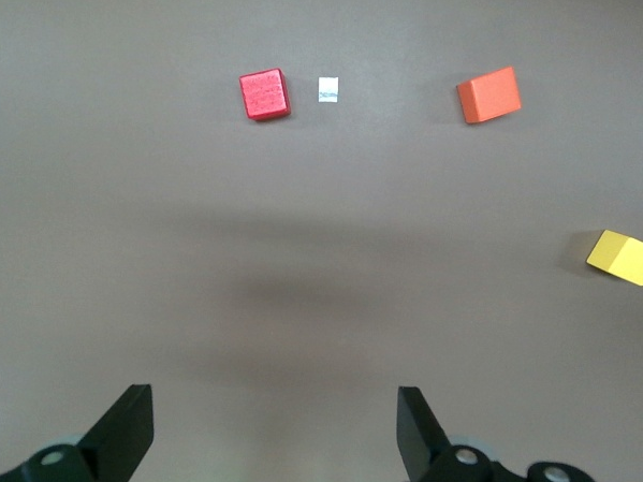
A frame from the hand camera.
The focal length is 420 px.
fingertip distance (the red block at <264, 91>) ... 16 in.
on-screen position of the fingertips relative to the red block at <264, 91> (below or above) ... Below.
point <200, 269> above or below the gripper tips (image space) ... Above.
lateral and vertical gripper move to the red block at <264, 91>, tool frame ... 1 in left and 8 in up.
